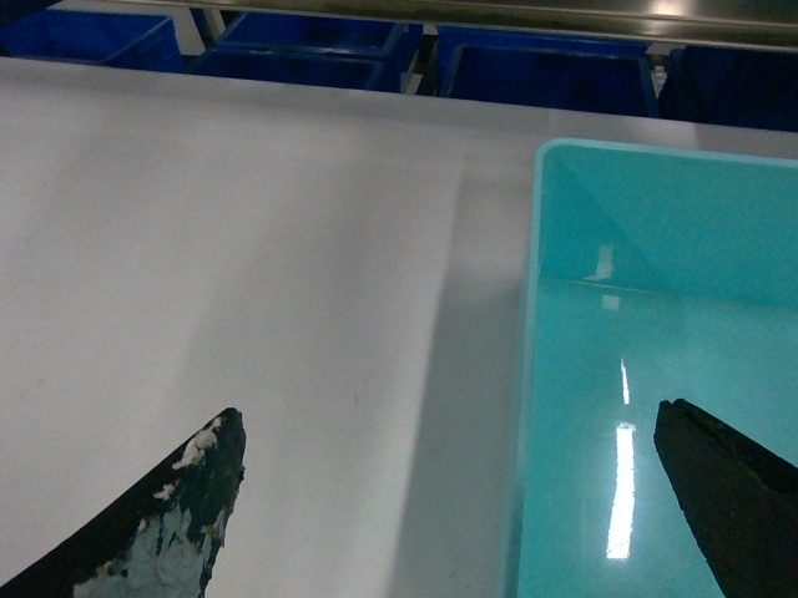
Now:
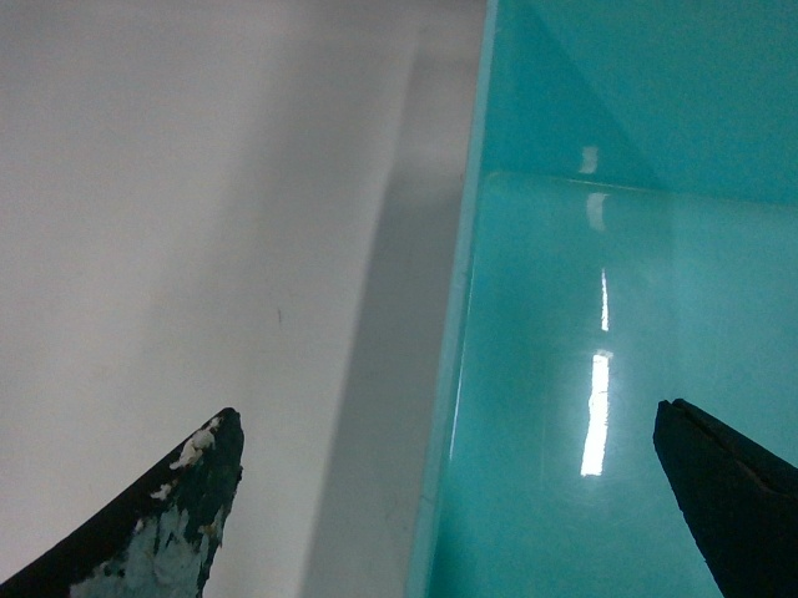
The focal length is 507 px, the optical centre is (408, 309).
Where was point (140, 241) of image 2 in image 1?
[237, 333]
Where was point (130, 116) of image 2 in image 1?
[227, 228]
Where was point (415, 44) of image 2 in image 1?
[460, 168]
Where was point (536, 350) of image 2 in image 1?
[574, 431]
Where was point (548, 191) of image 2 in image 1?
[577, 294]
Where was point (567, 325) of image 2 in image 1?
[599, 410]
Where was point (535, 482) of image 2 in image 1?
[579, 547]
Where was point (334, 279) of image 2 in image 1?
[401, 368]
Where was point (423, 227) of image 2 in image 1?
[473, 324]
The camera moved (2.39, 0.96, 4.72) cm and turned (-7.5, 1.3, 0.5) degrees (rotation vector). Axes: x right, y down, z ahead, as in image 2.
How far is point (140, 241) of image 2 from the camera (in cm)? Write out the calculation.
Match in image 1: (237, 333)
Lens distortion: small
With the camera's turn undone = (237, 333) rotated by (7.5, -1.3, -0.5) degrees = (224, 268)
Disparity in x = 224 - 140 = 84 px
Pixels from centre = 224 - 408 = -184 px
Depth = (focal length * move right - pixels from centre * move ahead) / disparity = (507 * 2.39 - (-184) * 4.72) / 84 = (1211.73 - (-868.48)) / 84 = 2080.21 / 84 = 24.8 cm
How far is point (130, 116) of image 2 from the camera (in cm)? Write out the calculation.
Match in image 1: (227, 228)
Lens distortion: small
With the camera's turn undone = (227, 228) rotated by (7.5, -1.3, -0.5) degrees = (207, 159)
Disparity in x = 207 - 130 = 77 px
Pixels from centre = 207 - 408 = -201 px
Depth = (focal length * move right - pixels from centre * move ahead) / disparity = (507 * 2.39 - (-201) * 4.72) / 77 = (1211.73 - (-948.72)) / 77 = 2160.45 / 77 = 28.1 cm
